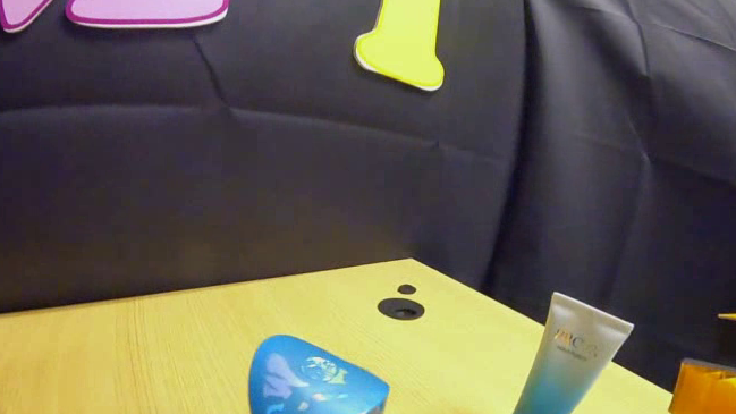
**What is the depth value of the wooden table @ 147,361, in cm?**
24.1

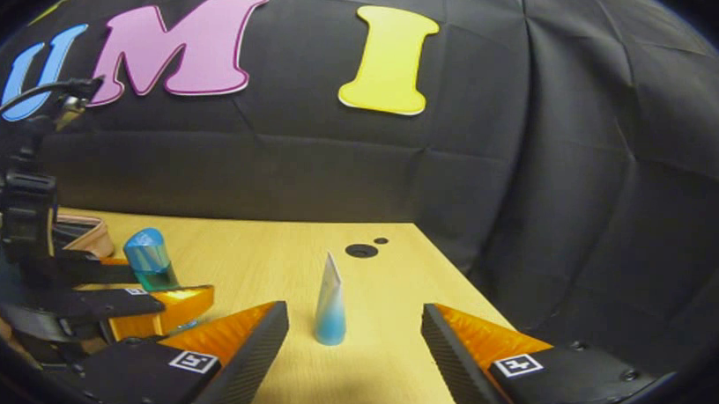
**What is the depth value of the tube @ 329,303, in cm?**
23.5

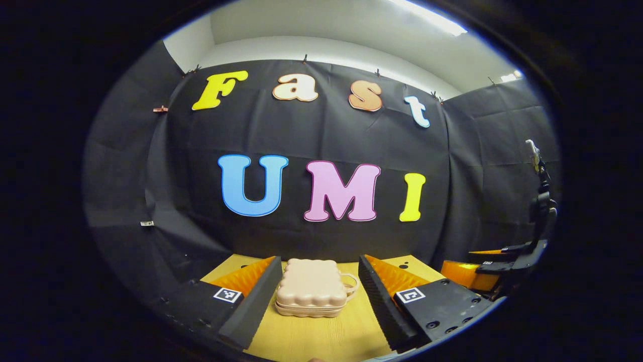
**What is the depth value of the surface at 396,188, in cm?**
75.6

